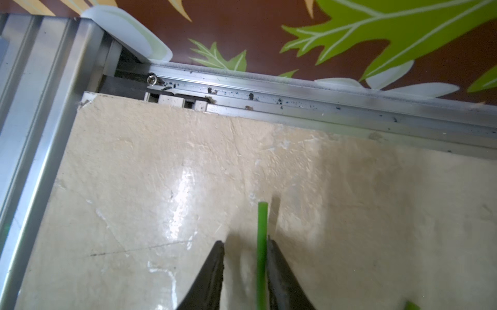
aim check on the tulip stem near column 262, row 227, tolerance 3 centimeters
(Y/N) Y.
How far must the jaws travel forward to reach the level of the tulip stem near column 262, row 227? 5 millimeters.
